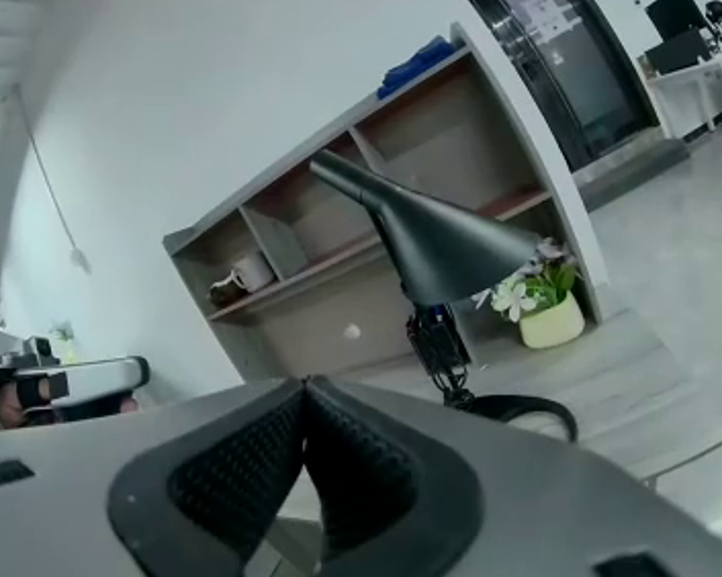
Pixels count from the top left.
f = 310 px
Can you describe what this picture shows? A tilted wrist-camera view past dark gripper fingers shows a black desk lamp, a potted plant with pale flowers and a shelf unit against a white wall.
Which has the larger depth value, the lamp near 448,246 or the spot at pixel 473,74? The more distant is the spot at pixel 473,74.
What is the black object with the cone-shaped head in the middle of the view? A desk lamp.
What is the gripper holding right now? Nothing.
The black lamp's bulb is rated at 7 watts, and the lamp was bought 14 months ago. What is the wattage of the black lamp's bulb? The lamp's bulb is rated at 7 watts.
